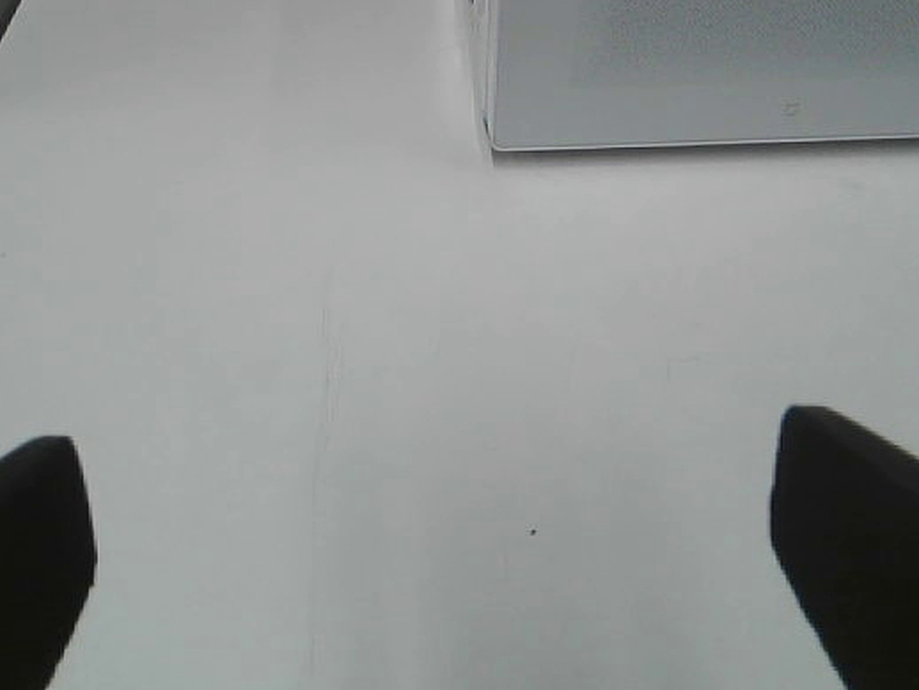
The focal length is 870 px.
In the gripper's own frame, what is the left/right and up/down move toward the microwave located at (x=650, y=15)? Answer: Just 11.8 centimetres to the right and 3.4 centimetres up.
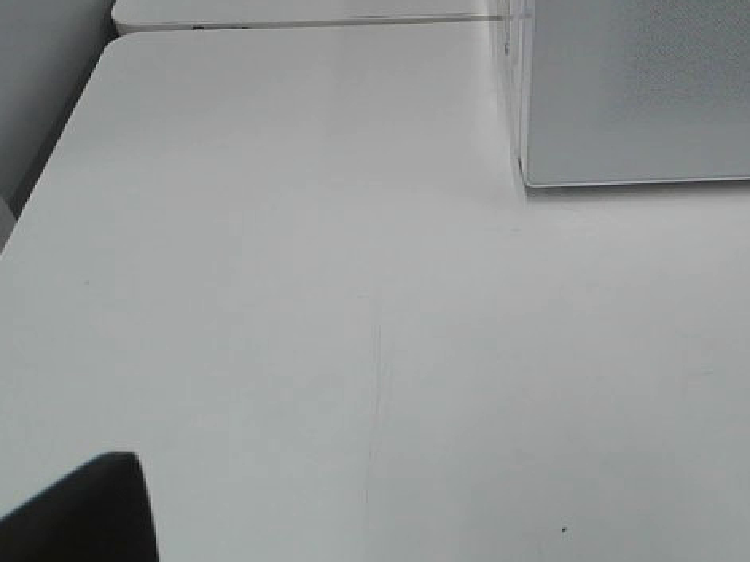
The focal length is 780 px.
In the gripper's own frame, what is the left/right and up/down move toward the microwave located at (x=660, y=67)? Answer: Just 11.9 centimetres to the right and 3.7 centimetres up.
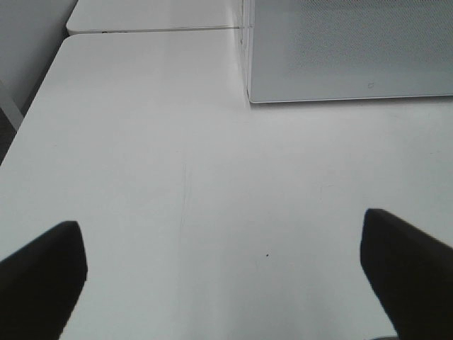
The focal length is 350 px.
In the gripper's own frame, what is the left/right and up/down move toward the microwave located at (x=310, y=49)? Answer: Just 11.9 centimetres to the right and 3.7 centimetres up.
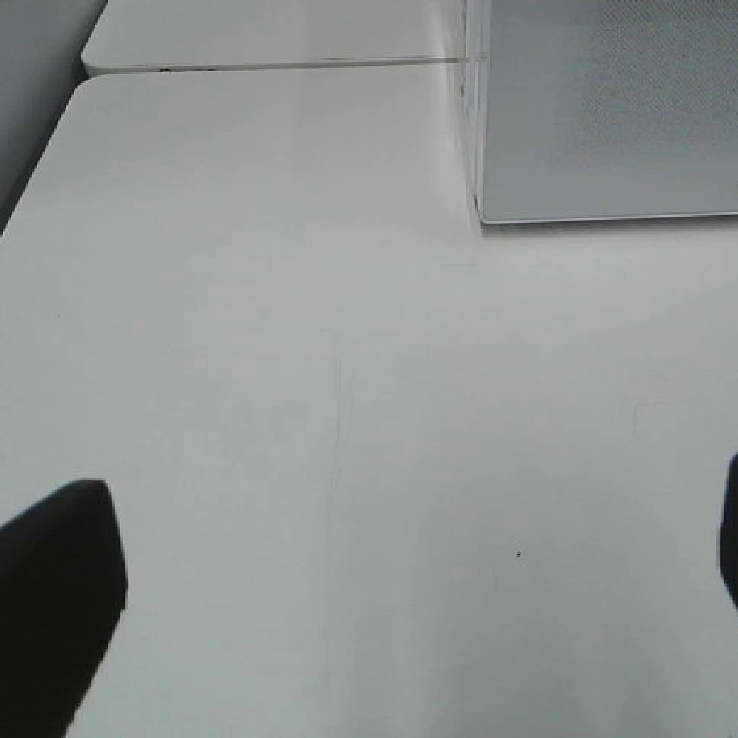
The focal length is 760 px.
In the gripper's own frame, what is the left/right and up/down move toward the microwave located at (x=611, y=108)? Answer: Just 11.9 centimetres to the right and 3.7 centimetres up.
